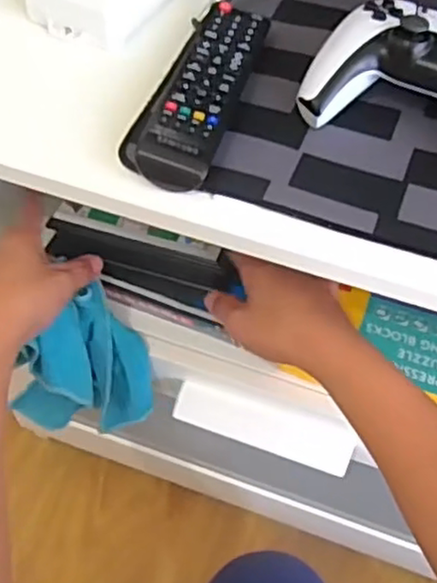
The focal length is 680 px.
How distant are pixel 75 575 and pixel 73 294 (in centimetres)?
42.8

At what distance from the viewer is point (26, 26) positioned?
1.652 ft

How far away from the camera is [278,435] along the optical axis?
0.54 metres

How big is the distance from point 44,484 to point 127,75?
0.55 m

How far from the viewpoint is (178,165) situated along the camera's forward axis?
0.40 metres

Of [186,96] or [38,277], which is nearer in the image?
[186,96]

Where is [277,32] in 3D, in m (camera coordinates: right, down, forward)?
(0.043, -0.183, 0.491)

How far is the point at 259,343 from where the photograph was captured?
43.8 cm

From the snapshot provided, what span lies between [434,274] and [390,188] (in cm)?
6.5

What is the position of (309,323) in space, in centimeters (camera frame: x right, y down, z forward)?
(5.7, 2.1, 42.2)

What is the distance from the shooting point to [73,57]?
48.8 centimetres

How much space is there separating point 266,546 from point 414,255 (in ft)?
1.68

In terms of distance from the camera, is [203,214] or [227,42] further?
[227,42]

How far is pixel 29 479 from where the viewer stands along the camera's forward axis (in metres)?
0.83

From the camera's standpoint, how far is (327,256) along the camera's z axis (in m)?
0.39

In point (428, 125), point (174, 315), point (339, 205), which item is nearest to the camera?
point (339, 205)

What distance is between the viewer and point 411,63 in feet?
1.38

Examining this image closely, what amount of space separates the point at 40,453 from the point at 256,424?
1.360 ft

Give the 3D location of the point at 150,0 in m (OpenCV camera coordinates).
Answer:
(-0.048, -0.208, 0.499)

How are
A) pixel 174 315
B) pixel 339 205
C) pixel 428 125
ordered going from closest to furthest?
pixel 339 205
pixel 428 125
pixel 174 315

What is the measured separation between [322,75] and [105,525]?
59.6 centimetres

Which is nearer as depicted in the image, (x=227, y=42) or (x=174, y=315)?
(x=227, y=42)

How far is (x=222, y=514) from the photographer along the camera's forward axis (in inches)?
31.87
